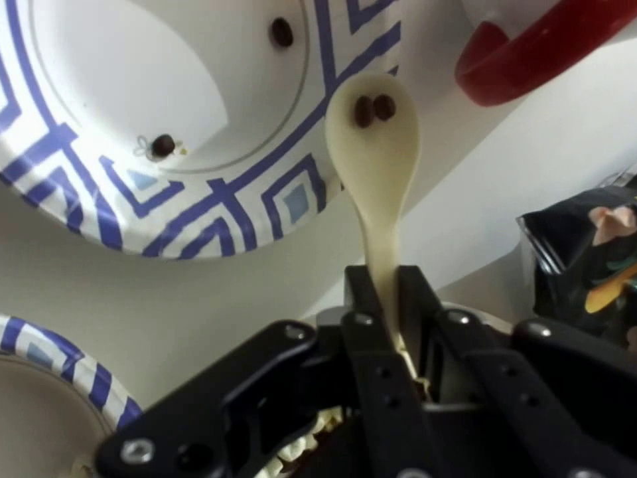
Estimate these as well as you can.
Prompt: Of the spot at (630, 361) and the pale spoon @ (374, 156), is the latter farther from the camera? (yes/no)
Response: Yes.

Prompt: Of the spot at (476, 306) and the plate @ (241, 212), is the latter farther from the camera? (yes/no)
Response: No.

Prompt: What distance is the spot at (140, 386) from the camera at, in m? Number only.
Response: 0.203

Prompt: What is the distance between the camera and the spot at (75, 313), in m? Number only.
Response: 0.196

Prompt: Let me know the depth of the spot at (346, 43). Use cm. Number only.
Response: 18.8

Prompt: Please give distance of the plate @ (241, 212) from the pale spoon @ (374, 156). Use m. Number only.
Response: 0.051

